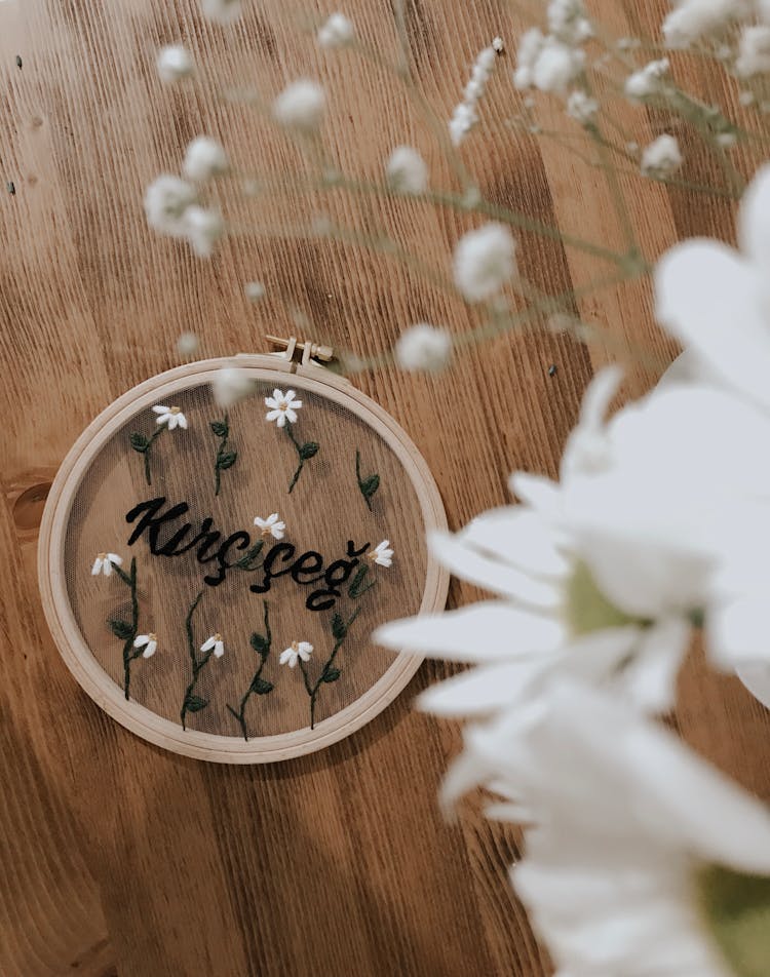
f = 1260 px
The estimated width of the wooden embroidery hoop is 0.17 m.
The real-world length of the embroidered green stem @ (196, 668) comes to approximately 0.06 m.
